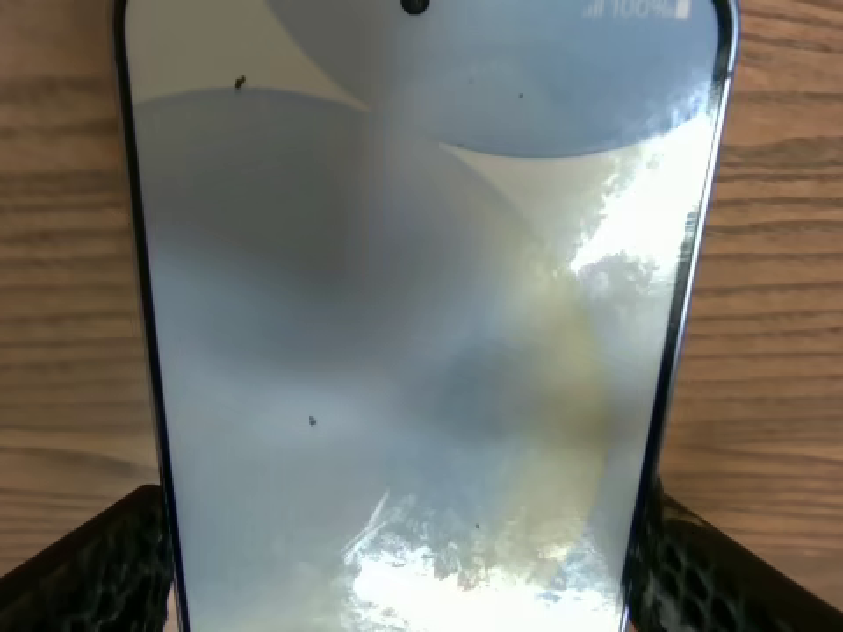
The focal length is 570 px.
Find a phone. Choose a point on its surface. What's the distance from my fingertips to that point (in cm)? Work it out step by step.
Where the fingertips would meet: at (407, 519), depth ~ 9.5 cm
Phone: at (420, 164), depth ~ 7.3 cm
Forward = object depth - fingertip depth = 7.3 - 9.5 = -2.2 cm
Right of the fingertips ~ 0.2 cm
Down from the fingertips ~ -5.3 cm
Straight-line distance = sqrt(forward**2 + right**2 + down**2) = sqrt((-2.2)**2 + 0.2**2 + (-5.3)**2) = 5.7 cm
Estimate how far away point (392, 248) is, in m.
0.075
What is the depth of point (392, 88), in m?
0.070
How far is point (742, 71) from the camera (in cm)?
14.3
